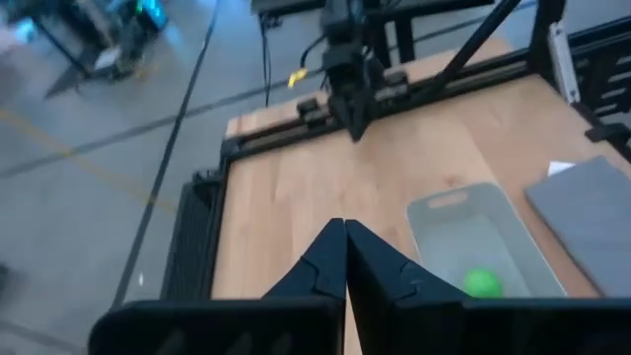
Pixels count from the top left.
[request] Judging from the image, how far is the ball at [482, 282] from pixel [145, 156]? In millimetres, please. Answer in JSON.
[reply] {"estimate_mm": 2673}
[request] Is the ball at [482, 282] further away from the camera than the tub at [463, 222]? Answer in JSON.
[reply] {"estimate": false}
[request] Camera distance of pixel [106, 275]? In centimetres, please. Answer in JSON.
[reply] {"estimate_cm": 185}
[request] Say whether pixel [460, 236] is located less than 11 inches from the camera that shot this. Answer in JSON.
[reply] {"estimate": false}
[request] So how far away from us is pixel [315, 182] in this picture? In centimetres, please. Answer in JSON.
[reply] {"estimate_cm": 67}
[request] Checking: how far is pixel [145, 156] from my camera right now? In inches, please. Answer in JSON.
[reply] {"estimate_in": 100}
